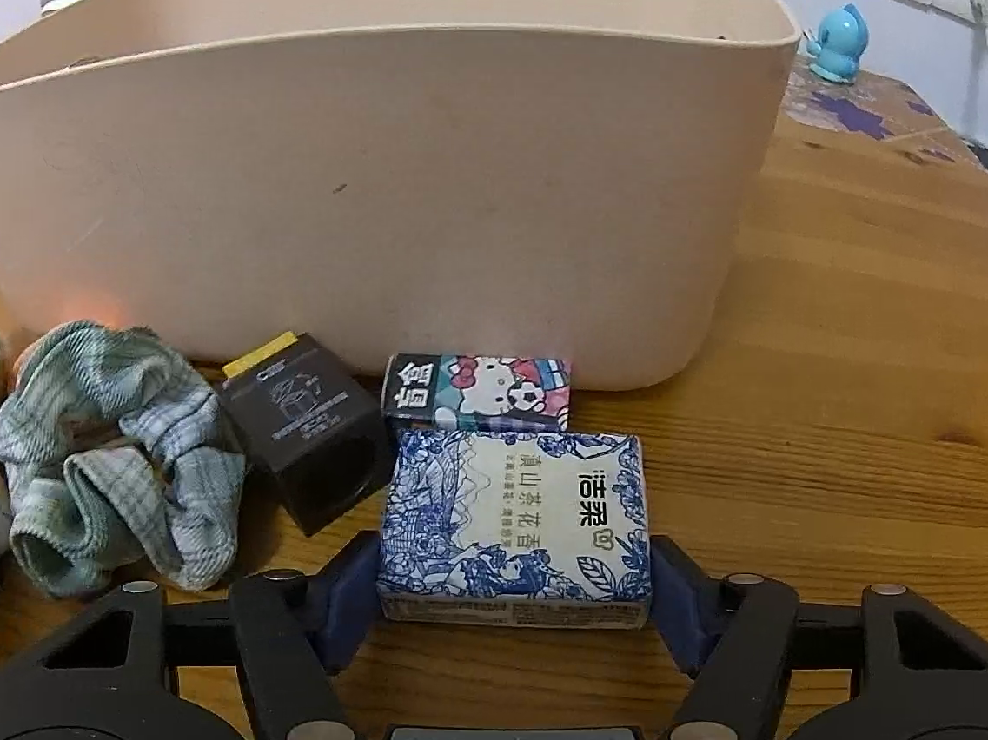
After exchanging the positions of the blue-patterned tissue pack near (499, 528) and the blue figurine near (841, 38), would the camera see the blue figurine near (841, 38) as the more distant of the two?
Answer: no
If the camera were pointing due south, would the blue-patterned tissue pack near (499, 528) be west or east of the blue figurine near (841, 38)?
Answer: east
